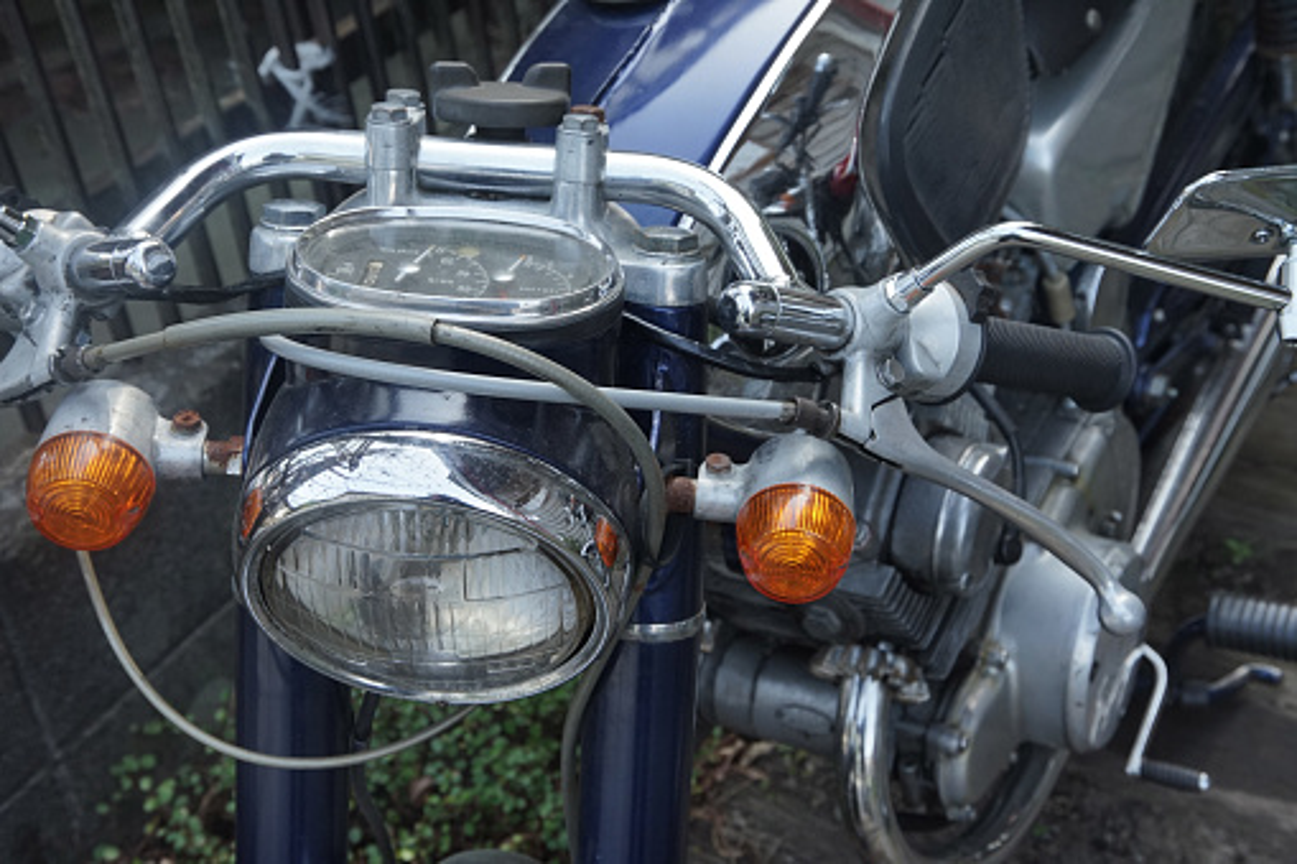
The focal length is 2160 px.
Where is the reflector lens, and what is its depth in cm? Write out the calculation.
Pixel: (426, 597)
Edges: (263, 577), (589, 620)
Size in the image = sqrt((589 - 263)**2 + (620 - 577)**2) = 329 px
True size ~ 15.5 cm
Depth = focal length * true size / size in the image = 2160 * 15.5 / 329 = 101.8 cm
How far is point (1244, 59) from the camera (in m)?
1.862
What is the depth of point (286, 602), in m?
1.037
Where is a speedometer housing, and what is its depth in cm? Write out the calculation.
Pixel: (459, 268)
Edges: (294, 253), (620, 284)
Size in the image = sqrt((620 - 294)**2 + (284 - 253)**2) = 327 px
True size ~ 15.3 cm
Depth = focal length * true size / size in the image = 2160 * 15.3 / 327 = 101.1 cm
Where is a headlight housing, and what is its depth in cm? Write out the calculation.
Pixel: (431, 564)
Edges: (243, 533), (625, 595)
Size in the image = sqrt((625 - 243)**2 + (595 - 533)**2) = 387 px
True size ~ 18.0 cm
Depth = focal length * true size / size in the image = 2160 * 18.0 / 387 = 100.5 cm
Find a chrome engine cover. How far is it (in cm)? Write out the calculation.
Pixel: (1051, 623)
Edges: (964, 811), (1117, 414)
Size in the image = sqrt((1117 - 964)**2 + (811 - 414)**2) = 425 px
True size ~ 30.1 cm
Depth = focal length * true size / size in the image = 2160 * 30.1 / 425 = 153.0 cm
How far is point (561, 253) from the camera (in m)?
1.033
